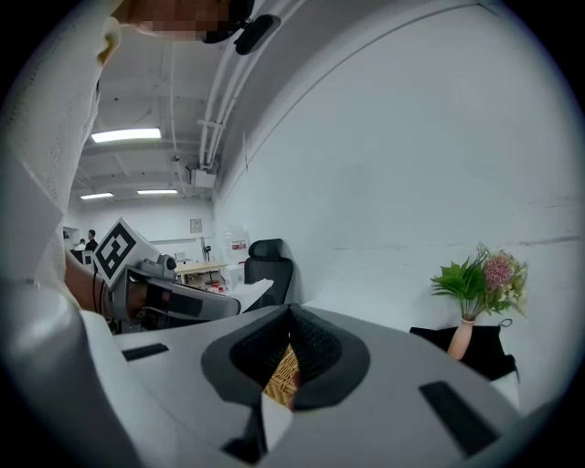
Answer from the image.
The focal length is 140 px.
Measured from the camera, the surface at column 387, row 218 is 46 cm away.
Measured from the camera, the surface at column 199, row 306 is 12 cm away.
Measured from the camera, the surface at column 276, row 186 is 105 cm away.
